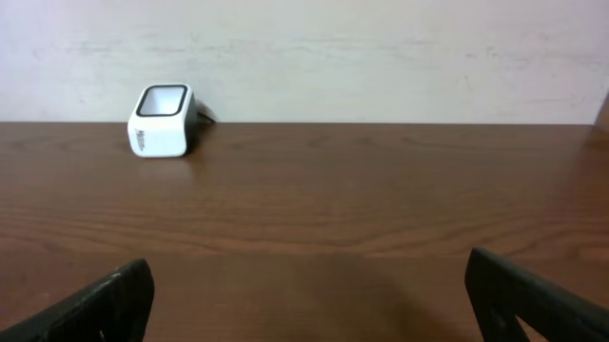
Q: Along the gripper's pointing direction, how far is the fingertip plane from the white barcode scanner, in centimetres?
A: approximately 37.9 centimetres
Q: Is the white barcode scanner to the gripper's left or to its right?
A: left
